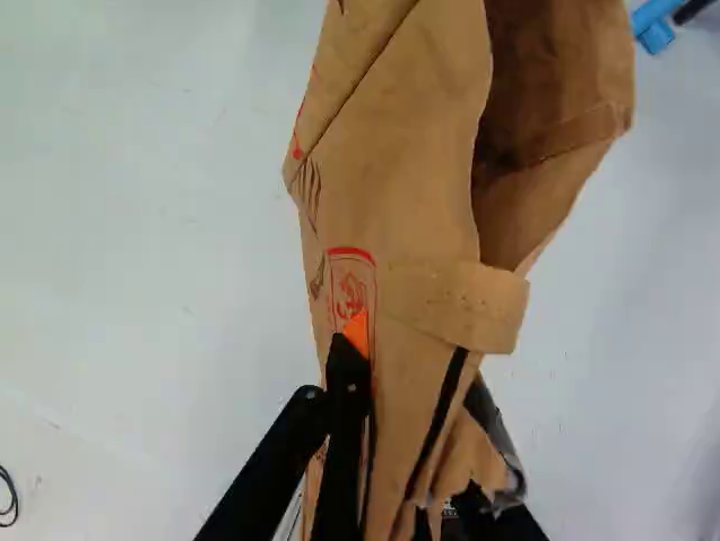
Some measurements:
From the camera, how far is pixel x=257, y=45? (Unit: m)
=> 0.799 m
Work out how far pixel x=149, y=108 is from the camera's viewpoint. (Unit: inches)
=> 33.0 in
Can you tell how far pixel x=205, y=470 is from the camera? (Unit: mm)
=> 836 mm
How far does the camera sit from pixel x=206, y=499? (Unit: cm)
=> 83.7 cm
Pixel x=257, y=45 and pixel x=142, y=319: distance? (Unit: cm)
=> 88.4 cm
